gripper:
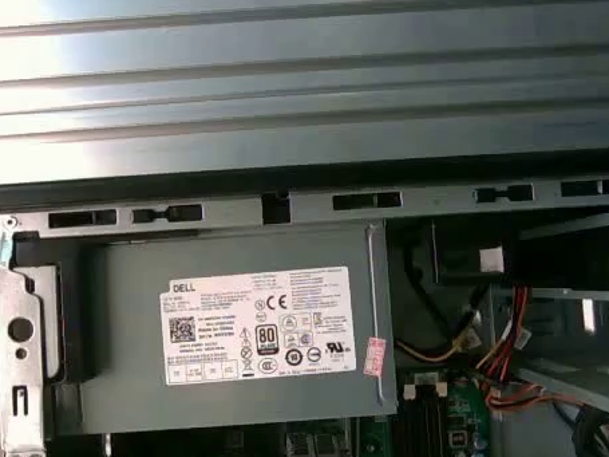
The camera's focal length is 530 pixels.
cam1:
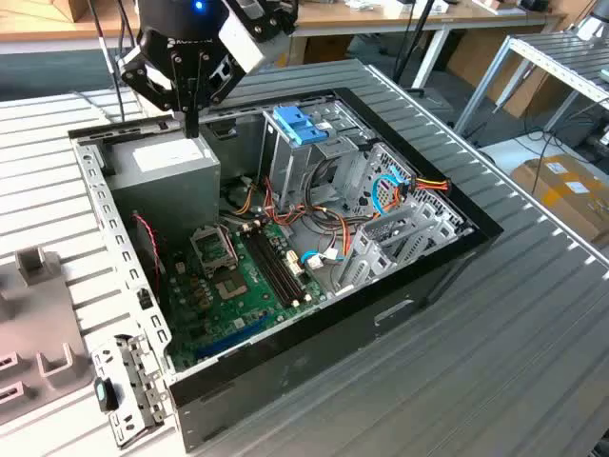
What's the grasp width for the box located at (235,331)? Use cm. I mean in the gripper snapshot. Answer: 7.7
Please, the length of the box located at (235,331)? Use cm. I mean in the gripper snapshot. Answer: 12.1
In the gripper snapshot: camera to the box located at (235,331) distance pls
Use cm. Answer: 21.5
